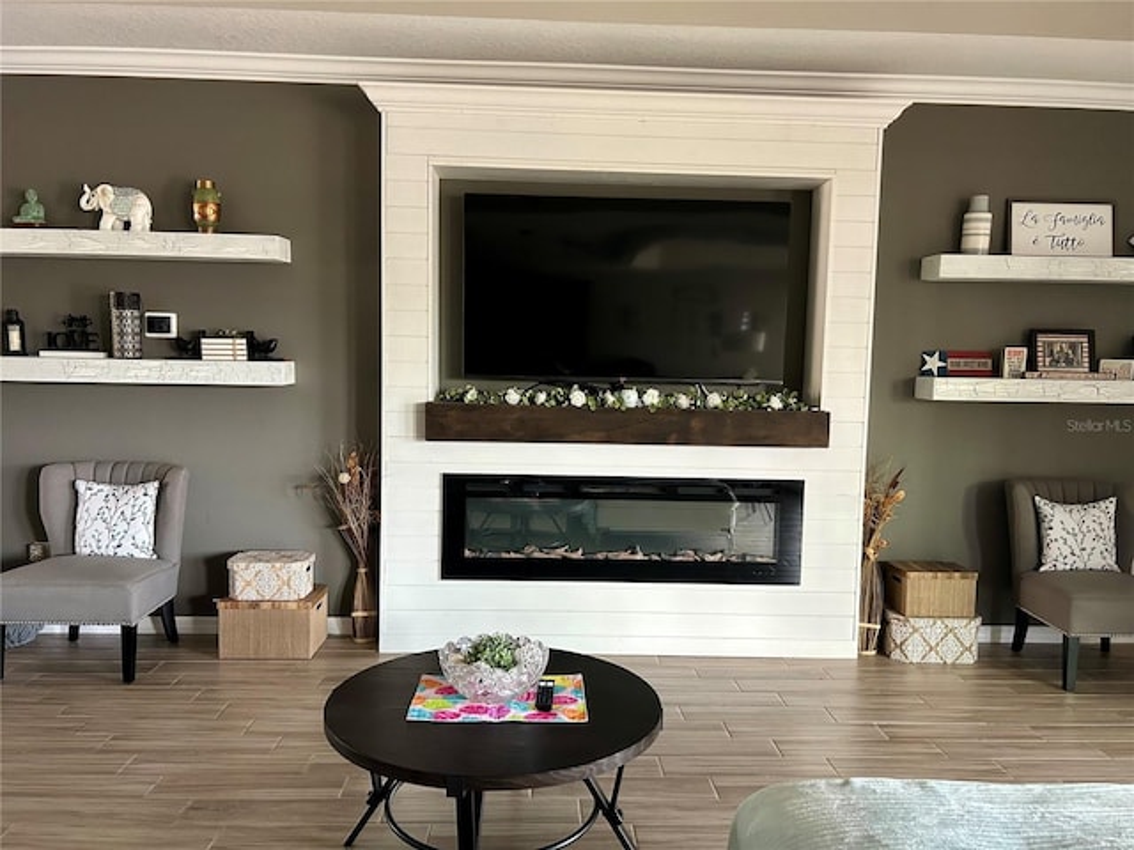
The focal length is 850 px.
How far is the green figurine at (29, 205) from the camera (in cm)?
388.7
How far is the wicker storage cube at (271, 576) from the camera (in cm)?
383.2
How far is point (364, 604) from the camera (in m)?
4.082
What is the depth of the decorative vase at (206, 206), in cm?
387.3
